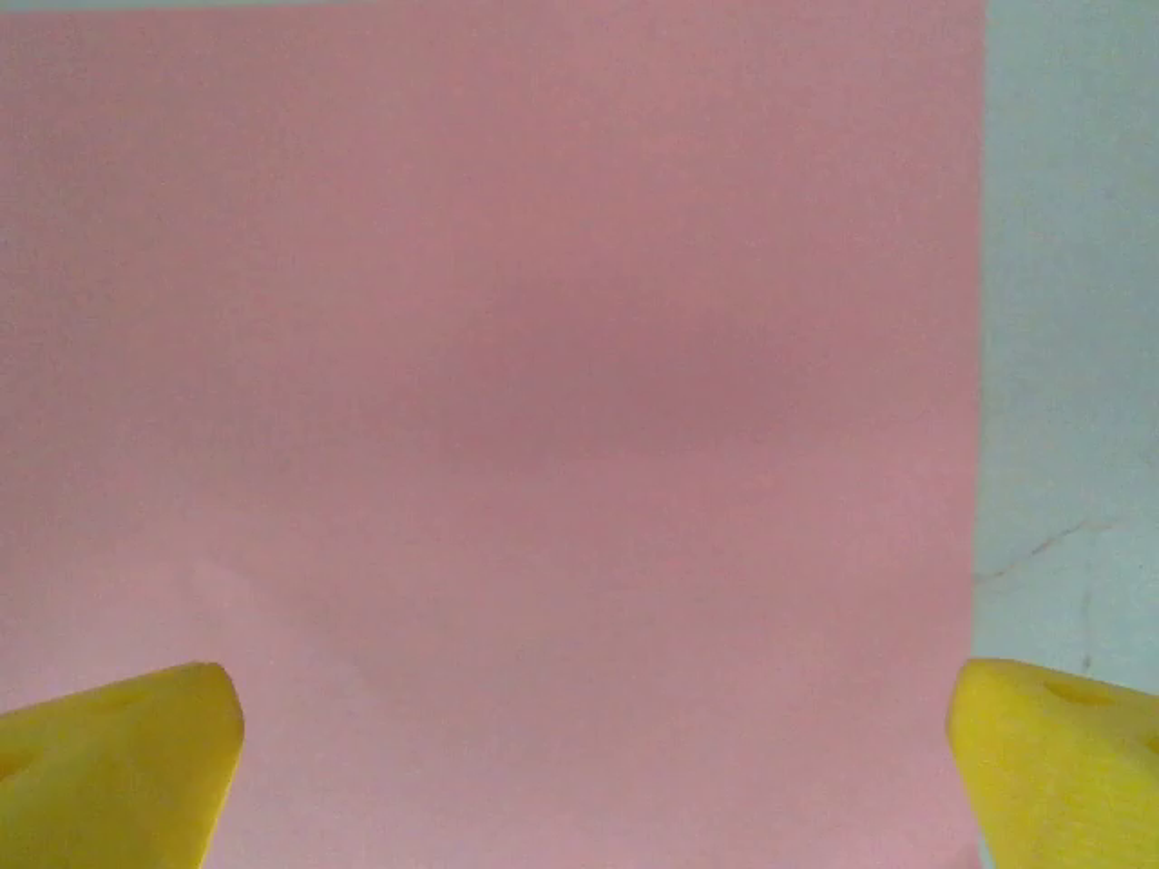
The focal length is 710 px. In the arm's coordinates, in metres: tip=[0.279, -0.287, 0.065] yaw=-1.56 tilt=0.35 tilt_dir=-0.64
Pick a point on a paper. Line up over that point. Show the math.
Paper: pixel (507, 401)
Spot straight below the gripper: (538, 569)
Error right in the image ≈ -0.005 m
Error up in the image ≈ 0.034 m
Image right, in the arm's axes = (cos(yaw), sin(yaw)) = (cos(-1.56), sin(-1.56)) = (0.011, -1.000)
Image up, in the arm's axes = (-sin(yaw), cos(yaw)) = (1.000, 0.011)
Move = error right · image right + error up · image up = -0.005 · (0.011, -1.000) + 0.034 · (1.000, 0.011) = (0.034, 0.005) m
Target = tip + move = (0.279, -0.287) + (0.034, 0.005) = (0.313, -0.282) m
Distance to move = √(0.034² + 0.005²) = 0.034 m
Lined up before the move (within 0.02 m)? 0.034 ≥ 0.02, so no
